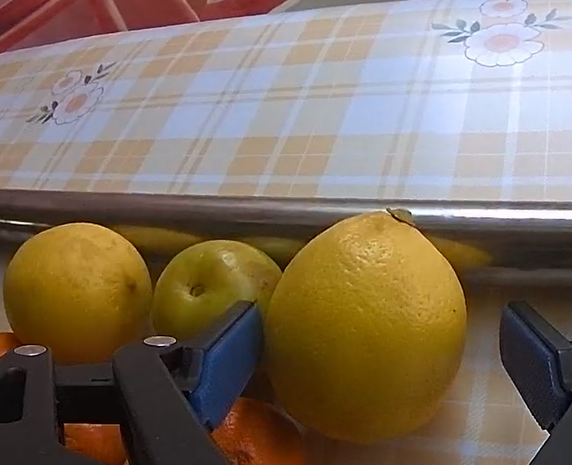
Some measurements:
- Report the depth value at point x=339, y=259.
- That's 5.3 in.
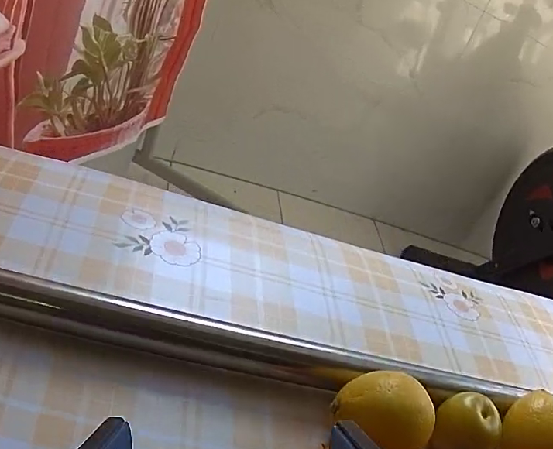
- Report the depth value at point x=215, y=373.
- That's 13.3 in.
